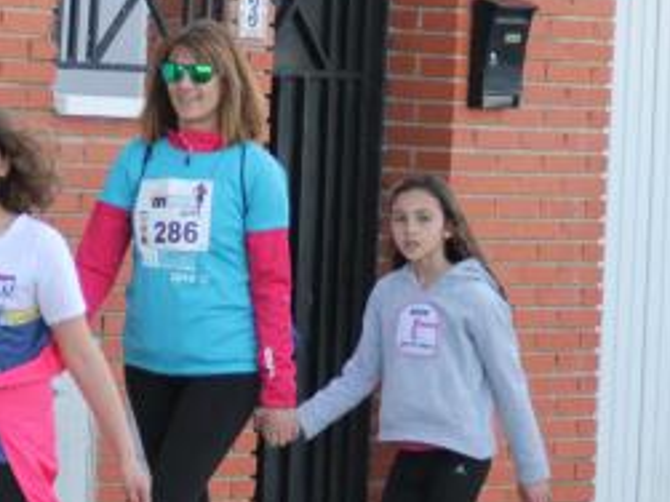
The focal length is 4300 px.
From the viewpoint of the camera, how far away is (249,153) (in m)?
11.7

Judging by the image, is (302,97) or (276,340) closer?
(276,340)

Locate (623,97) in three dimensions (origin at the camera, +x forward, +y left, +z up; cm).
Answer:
(1567, -104, 56)

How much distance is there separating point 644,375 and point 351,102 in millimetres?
2035

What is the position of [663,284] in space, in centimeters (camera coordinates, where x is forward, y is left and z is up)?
(1598, -121, -12)

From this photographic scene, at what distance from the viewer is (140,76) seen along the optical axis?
13.3m

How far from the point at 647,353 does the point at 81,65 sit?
3614mm

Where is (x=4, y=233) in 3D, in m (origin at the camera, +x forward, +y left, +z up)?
(10.23, 0.79, 0.04)

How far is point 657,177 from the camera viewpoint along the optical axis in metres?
15.9

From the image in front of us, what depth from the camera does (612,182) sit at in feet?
51.4

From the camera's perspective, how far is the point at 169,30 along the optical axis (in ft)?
43.7

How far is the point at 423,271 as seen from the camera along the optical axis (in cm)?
1210

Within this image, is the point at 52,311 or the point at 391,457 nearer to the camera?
the point at 52,311

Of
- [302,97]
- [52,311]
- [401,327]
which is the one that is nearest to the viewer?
[52,311]

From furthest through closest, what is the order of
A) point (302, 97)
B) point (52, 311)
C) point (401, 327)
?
point (302, 97) → point (401, 327) → point (52, 311)

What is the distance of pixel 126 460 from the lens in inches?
400

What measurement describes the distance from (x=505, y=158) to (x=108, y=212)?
2.96 meters

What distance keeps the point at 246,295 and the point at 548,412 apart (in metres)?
3.17

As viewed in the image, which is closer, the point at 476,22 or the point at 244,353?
the point at 244,353

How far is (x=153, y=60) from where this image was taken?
38.4 ft

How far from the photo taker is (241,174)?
38.3 feet

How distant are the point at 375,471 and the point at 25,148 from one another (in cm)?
454

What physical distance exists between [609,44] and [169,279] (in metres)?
3.63
